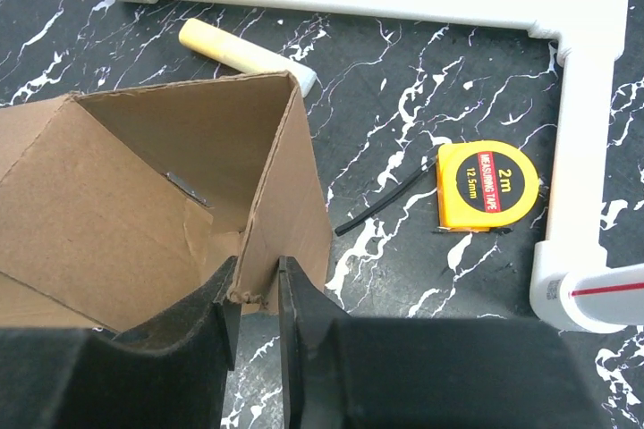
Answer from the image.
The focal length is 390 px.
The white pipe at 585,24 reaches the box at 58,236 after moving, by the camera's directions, 27.7 cm to the left, 13.1 cm down and 10.6 cm back.
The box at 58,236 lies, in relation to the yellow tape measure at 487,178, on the left side of it in the image.
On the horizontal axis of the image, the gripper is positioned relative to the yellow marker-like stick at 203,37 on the right.
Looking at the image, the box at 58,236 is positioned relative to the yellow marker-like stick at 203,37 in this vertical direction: down.
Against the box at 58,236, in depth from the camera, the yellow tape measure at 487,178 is farther.
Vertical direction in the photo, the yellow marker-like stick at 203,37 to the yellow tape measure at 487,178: down.
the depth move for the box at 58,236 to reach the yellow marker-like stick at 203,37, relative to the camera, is farther
